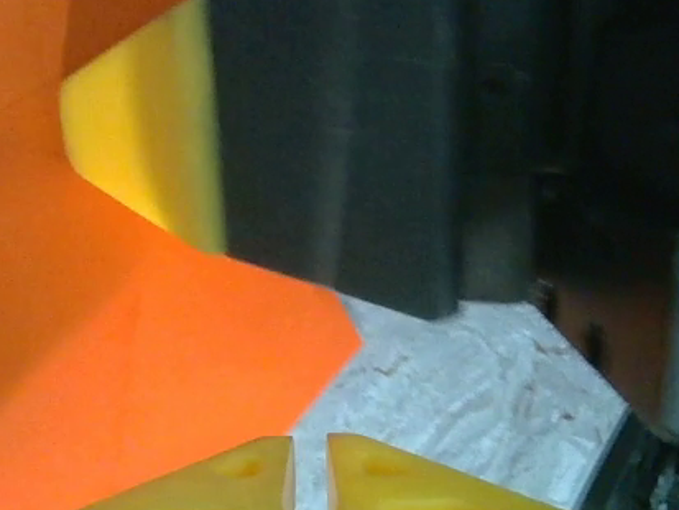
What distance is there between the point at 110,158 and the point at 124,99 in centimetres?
1.1

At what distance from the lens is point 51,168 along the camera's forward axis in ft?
0.355

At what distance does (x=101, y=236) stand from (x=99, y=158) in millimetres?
22

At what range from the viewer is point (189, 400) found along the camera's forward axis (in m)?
0.137

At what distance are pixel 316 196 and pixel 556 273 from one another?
39 millimetres

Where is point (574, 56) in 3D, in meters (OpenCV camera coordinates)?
(0.032, -0.027, 0.088)

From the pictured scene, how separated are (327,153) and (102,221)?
0.175ft

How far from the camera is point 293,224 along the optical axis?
8.8cm

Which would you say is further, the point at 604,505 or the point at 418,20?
the point at 604,505

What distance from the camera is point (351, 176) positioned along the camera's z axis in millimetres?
85

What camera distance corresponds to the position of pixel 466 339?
21.7cm

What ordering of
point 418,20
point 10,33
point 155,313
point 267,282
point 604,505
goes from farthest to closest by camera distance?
point 604,505, point 267,282, point 155,313, point 10,33, point 418,20

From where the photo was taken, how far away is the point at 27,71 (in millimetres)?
103

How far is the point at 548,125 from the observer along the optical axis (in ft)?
0.307

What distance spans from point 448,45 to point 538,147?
0.023 m

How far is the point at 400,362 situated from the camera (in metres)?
0.192

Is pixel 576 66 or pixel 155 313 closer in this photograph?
pixel 576 66

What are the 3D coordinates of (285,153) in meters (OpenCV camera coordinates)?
(-0.007, -0.013, 0.085)

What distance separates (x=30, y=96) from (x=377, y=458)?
3.13 inches

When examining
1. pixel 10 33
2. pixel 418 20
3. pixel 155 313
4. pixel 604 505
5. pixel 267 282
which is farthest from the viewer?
pixel 604 505

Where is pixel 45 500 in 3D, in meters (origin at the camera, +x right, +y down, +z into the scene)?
(-0.054, 0.045, 0.116)

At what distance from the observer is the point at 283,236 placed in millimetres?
88
